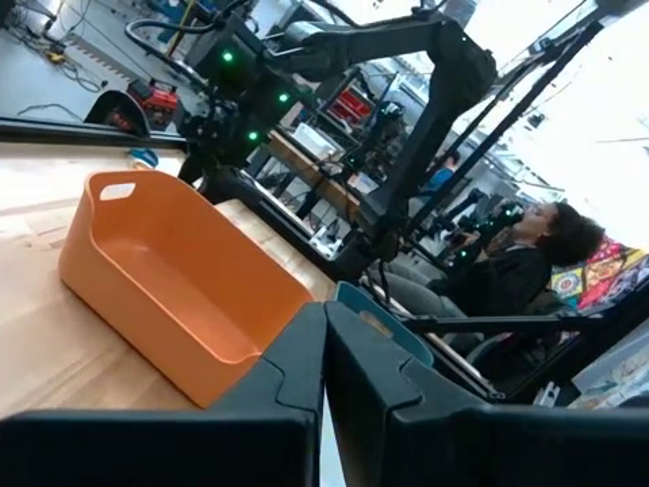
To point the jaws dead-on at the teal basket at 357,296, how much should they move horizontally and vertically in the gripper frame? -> 7.5 cm to the right and 18.5 cm down.
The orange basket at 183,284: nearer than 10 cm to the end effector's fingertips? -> No.
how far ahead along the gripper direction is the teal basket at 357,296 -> 38.8 cm.
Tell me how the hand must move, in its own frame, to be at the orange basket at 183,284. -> 11.4 cm to the left, 12.7 cm down and 29.7 cm forward.
